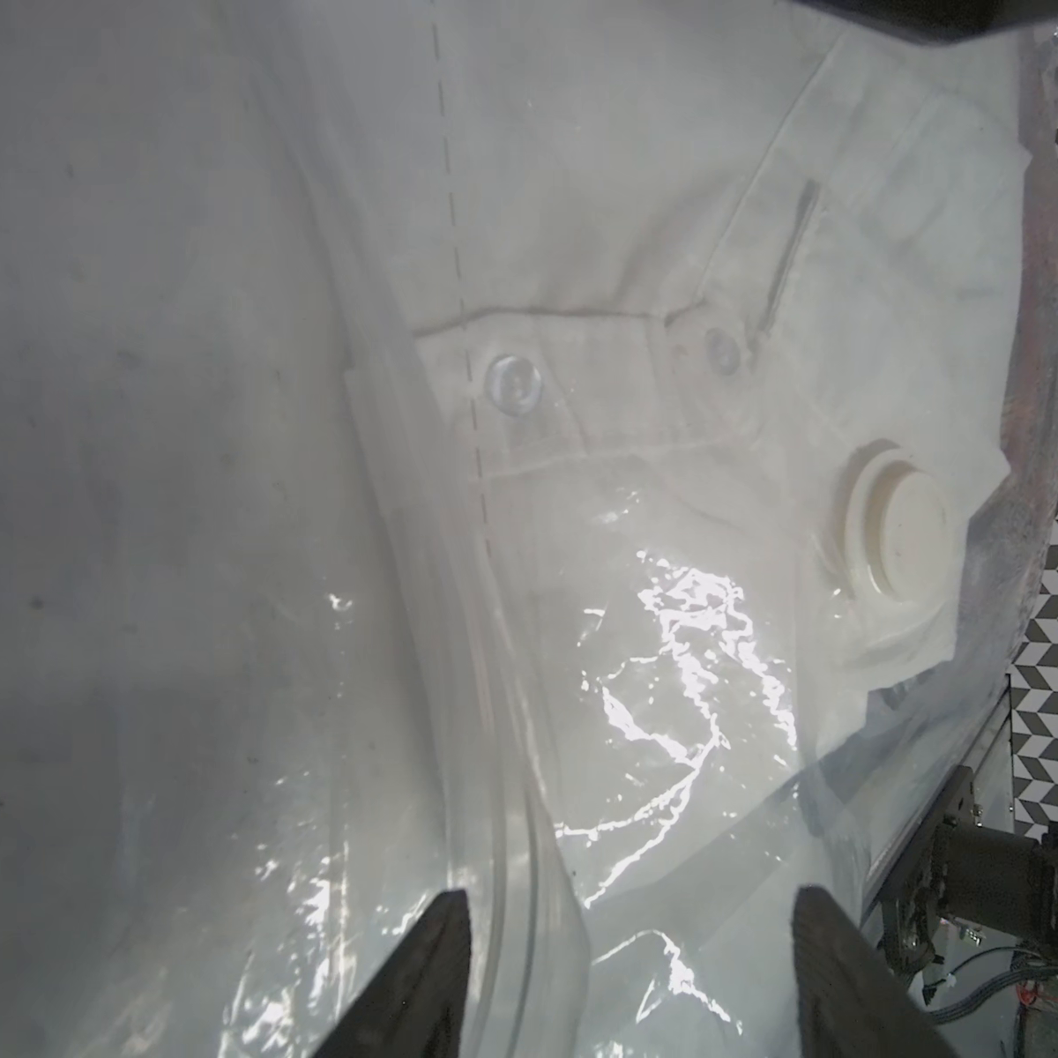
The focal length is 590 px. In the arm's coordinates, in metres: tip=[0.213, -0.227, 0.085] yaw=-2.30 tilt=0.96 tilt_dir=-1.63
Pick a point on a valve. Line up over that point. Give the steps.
Valve: at (897, 529)
Where the gripper would land: (387, 792)
Error right in the picture ≈ 0.142 m
Error up in the picture ≈ 0.059 m
Picture right, in the arm's axes = (cos(yaw), sin(yaw)) = (cos(-2.30), sin(-2.30)) = (-0.666, -0.746)
Picture up, in the arm's axes = (-sin(yaw), cos(yaw)) = (0.746, -0.666)
Move = error right × picture right + error up × picture up = 0.142 × (-0.666, -0.746) + 0.059 × (0.746, -0.666) = (-0.051, -0.145) m
Target = tip + move = (0.213, -0.227) + (-0.051, -0.145) = (0.162, -0.372) m
Distance to move = √((-0.051)² + (-0.145)²) = 0.154 m
Lined up to begin with (within 0.02 m)? 0.154 ≥ 0.02, so no
